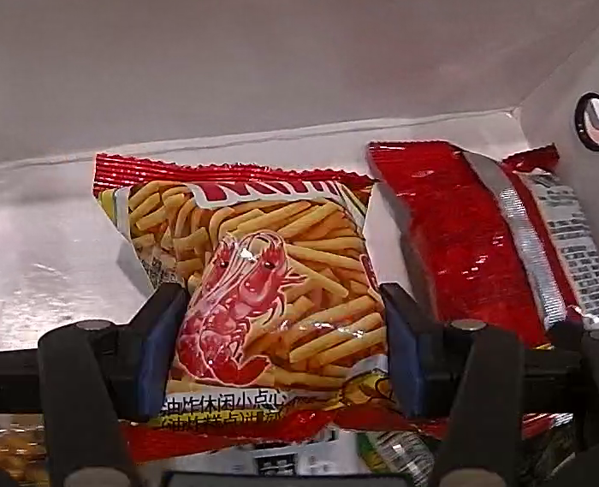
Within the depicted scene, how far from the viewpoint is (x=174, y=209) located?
0.497ft

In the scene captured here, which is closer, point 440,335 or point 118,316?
point 440,335

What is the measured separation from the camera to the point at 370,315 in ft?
0.433

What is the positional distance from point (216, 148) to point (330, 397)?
0.133 m

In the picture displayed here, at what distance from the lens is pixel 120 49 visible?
166 millimetres

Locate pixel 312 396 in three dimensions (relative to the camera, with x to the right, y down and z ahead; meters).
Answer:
(0.003, 0.031, 0.126)

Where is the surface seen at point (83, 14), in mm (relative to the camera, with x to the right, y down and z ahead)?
(-55, -57, 147)

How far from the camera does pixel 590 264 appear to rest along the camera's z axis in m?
0.216

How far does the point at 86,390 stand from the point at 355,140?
0.187 meters

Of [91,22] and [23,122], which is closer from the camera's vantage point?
[91,22]

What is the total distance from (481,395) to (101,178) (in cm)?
11.6

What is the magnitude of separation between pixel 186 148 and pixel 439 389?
154 mm

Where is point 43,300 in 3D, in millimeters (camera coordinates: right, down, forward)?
(-87, 21, 206)

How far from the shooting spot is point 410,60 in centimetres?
21.2

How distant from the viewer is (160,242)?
153 mm

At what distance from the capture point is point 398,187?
0.235 m

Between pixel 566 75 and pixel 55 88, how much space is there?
0.633 ft

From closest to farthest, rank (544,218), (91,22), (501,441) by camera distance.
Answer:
1. (501,441)
2. (91,22)
3. (544,218)

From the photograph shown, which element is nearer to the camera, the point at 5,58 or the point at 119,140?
the point at 5,58

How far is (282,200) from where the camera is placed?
15.0 cm

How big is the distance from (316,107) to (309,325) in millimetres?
124

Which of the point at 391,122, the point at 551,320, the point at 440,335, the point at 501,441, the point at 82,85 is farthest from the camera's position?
the point at 391,122

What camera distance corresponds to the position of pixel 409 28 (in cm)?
19.2
